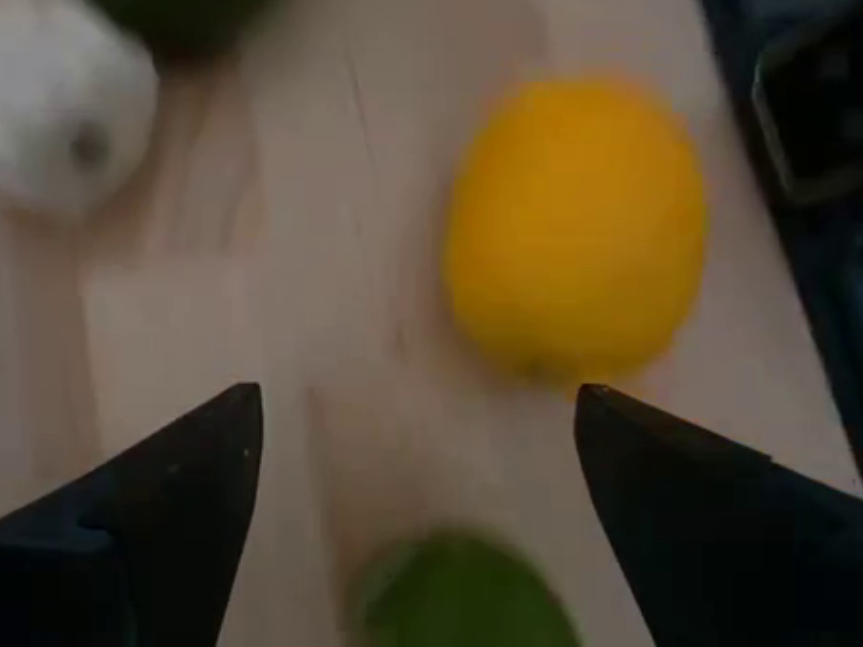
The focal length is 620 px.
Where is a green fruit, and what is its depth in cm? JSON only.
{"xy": [464, 600], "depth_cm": 13.7}
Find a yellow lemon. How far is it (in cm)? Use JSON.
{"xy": [577, 226], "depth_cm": 12.1}
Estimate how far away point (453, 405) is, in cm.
15.5
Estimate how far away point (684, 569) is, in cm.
7.7
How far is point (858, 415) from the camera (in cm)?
17.4
